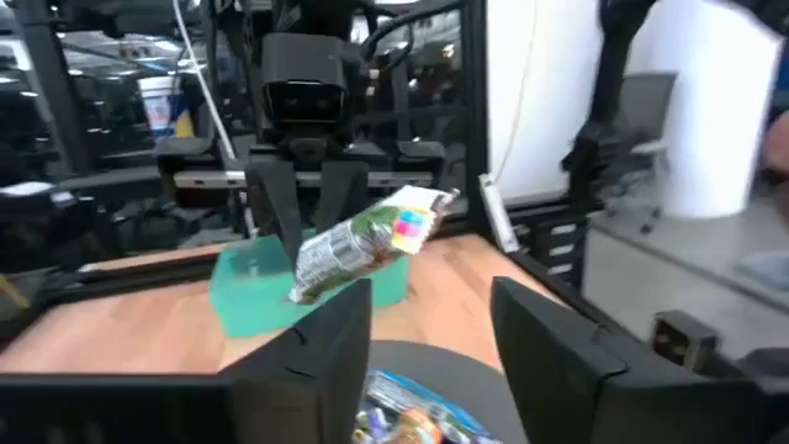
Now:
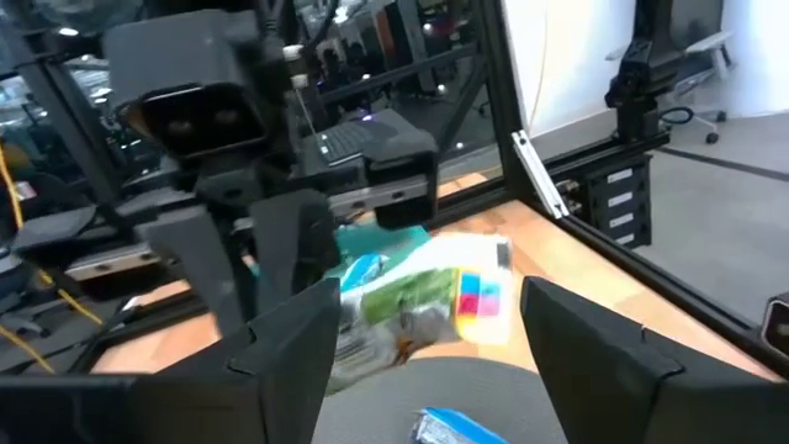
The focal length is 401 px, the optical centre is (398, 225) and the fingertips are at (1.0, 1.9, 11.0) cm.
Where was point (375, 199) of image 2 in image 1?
[397, 180]
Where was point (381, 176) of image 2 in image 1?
[403, 167]
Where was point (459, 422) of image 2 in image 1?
[408, 382]
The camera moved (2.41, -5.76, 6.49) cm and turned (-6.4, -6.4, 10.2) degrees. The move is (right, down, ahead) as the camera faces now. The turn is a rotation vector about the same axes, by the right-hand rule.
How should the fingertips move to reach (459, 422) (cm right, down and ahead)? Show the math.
Same point in image 1: (408, 382)
Lens distortion: small
With the camera's turn undone = (408, 382) rotated by (6.4, 6.4, -10.2) degrees = (475, 326)
Disparity in y = 326 - 422 = -96 px
Pixels from centre = 326 - 225 = 101 px
Depth = (focal length × move down - pixels from centre × move ahead) / disparity = (401 × (-5.76) - 101 × 6.49) / (-96) = (-2309.76 - 655.49) / (-96) = -2965.25 / (-96) = 30.9 cm
Right of the camera = (x - centre x) × depth / focal length = (459 - 398) × 30.9 / 401 = 4.7 cm
Down from the camera = (y - centre y) × depth / focal length = (422 - 225) × 30.9 / 401 = 15.2 cm
Offset = (right, down, depth) - fingertips = (4.7, 15.2, 30.9) - (1.0, 1.9, 11.0) = (3.7, 13.3, 19.9) cm
Is that point where the fingertips would close? no
